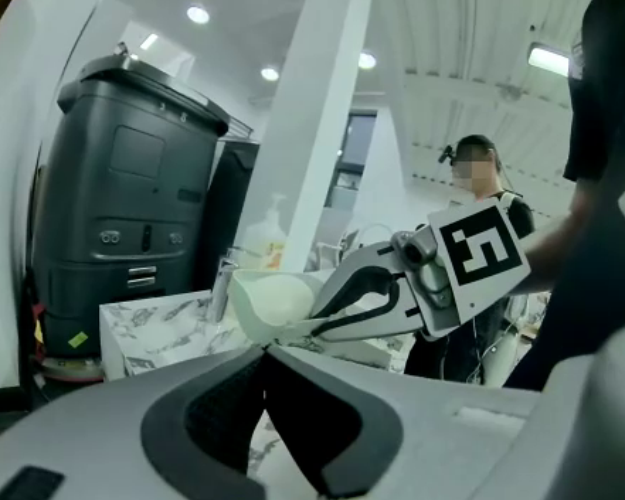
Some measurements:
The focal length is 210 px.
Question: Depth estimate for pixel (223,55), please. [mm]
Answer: 3636 mm.

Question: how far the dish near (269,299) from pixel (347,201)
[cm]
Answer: 611.3 cm.

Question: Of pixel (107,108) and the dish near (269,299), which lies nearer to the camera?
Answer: The dish near (269,299).

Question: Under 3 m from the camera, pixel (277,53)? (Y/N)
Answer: N.

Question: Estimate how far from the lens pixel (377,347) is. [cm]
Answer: 48.8 cm.

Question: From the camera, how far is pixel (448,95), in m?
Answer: 1.961 m.

